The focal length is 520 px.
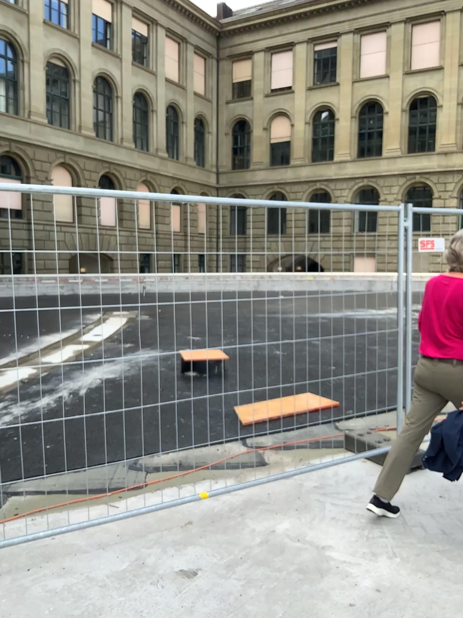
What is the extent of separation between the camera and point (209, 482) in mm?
3691

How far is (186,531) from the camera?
119 inches

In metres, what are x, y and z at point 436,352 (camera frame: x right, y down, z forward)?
(1.21, 0.27, 3.06)

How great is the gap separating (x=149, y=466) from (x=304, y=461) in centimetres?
120

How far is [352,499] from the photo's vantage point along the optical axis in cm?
341

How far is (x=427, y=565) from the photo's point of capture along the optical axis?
2.66m

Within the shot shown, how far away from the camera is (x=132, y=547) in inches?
112

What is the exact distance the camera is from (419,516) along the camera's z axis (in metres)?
3.15

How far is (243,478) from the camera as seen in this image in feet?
12.4

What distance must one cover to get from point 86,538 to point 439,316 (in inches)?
95.0

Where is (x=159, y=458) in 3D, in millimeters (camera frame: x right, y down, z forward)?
(-572, 1180, 4043)

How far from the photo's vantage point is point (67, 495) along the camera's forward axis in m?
3.52

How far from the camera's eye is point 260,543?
2.89m

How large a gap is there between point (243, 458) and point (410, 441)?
1.49 meters

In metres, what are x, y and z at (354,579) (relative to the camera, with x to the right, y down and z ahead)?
(0.60, 1.34, 2.55)
